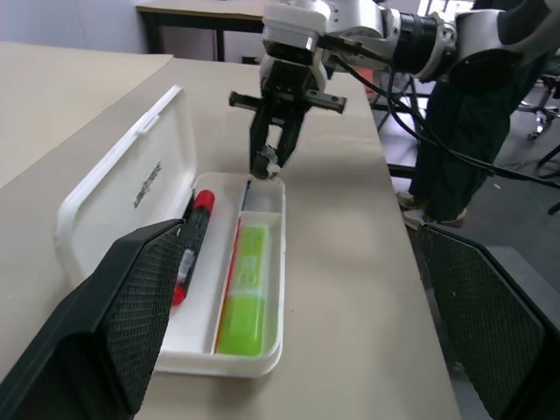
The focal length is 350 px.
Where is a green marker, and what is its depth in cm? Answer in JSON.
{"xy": [240, 337], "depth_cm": 20.7}
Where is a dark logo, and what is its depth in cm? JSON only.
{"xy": [146, 184], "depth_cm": 24.3}
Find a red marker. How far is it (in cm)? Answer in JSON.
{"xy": [193, 231], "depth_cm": 27.5}
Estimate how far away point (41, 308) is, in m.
0.242
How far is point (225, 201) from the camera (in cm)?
33.7
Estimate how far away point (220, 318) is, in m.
0.219
